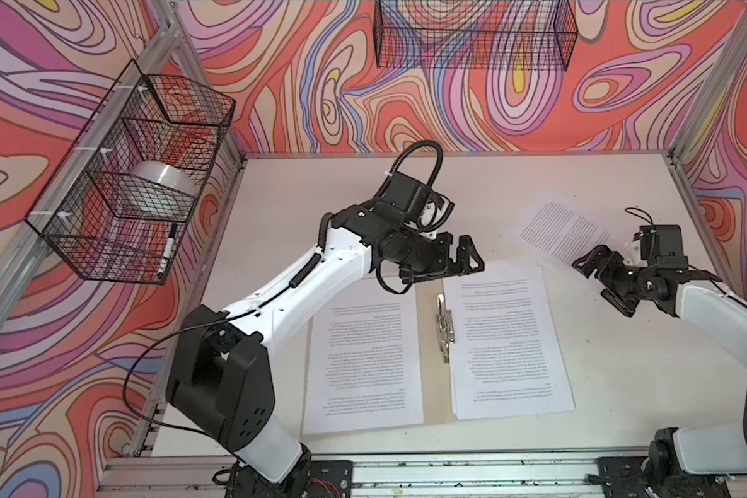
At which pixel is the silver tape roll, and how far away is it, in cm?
(156, 189), 71.1 cm
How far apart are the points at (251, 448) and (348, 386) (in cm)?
33.1
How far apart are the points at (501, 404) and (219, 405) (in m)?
0.539
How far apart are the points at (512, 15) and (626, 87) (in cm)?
35.6
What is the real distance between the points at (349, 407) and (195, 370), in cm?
44.2
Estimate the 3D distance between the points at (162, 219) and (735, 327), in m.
0.843
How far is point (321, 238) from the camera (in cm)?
55.5
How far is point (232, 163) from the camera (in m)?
1.248
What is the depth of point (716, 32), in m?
1.021
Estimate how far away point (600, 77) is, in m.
1.118
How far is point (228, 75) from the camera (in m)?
1.069
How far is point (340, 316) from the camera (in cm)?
94.0
